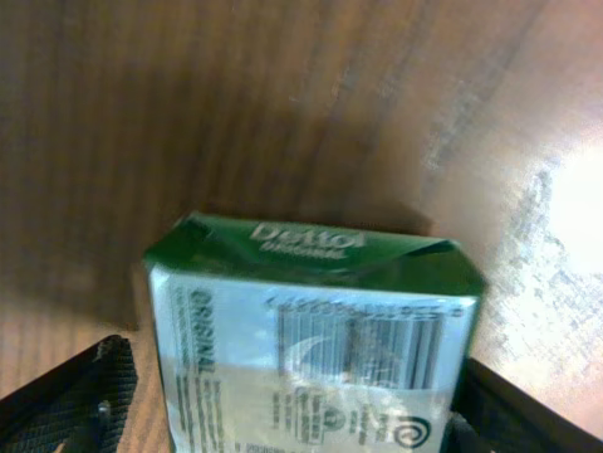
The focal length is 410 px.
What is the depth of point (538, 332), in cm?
8.8
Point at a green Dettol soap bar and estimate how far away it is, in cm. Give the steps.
Location: (313, 315)
Endpoints: (157, 332), (468, 340)
Size in the image = √((468 - 157)² + (340 - 332)²) = 311 px
Physical size ≈ 5.1 cm
Distance from the camera = focal length · physical size / size in the image = 410 · 5.1 / 311 = 6.7 cm
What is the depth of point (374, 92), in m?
0.075
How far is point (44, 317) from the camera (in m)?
0.111
